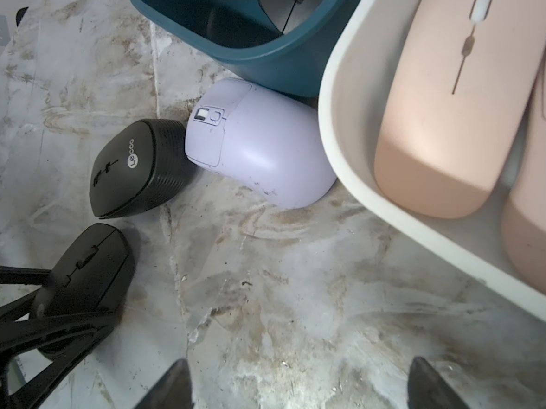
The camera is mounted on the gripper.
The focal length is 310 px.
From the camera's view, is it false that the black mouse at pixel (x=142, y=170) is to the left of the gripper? No.
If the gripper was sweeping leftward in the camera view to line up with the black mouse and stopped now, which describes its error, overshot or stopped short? Stopped short.
